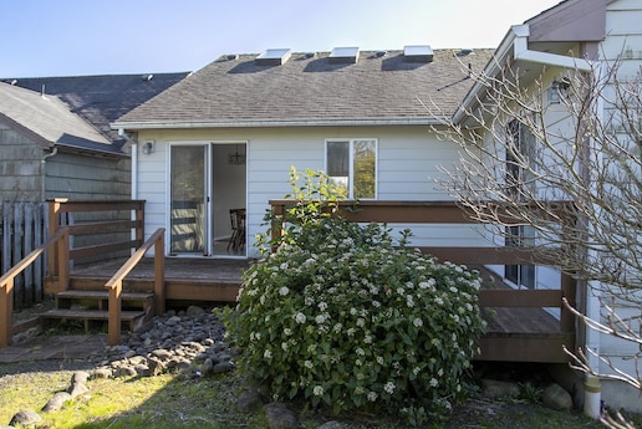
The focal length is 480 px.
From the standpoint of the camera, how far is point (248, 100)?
873 centimetres

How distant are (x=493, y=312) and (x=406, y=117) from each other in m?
4.26

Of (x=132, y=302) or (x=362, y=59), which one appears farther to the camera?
(x=362, y=59)

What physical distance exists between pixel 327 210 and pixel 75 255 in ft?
12.2

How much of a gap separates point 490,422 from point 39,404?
3.48 metres

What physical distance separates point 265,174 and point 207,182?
109 cm

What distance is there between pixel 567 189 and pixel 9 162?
9.07 m

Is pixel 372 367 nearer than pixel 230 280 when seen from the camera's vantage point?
Yes

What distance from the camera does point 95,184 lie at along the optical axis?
9813mm

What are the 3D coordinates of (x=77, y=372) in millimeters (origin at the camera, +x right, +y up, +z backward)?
(-2217, -1439, -4505)

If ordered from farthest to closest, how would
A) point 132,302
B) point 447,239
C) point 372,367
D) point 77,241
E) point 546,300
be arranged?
point 77,241 > point 447,239 > point 132,302 > point 546,300 > point 372,367

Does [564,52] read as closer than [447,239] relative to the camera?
Yes

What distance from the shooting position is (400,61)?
10259mm

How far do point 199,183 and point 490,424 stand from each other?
6440 mm

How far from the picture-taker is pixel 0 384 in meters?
4.39

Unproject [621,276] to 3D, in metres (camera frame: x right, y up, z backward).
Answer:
(2.10, -0.43, -3.33)

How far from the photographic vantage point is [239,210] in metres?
10.1

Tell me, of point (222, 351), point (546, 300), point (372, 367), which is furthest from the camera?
point (222, 351)

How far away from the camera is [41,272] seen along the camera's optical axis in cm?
772

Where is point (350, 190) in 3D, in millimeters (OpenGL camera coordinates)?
(491, 398, -8045)

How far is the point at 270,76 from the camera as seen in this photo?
9966 millimetres

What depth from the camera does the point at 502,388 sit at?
13.2 feet

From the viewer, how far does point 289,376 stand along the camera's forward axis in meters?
3.44
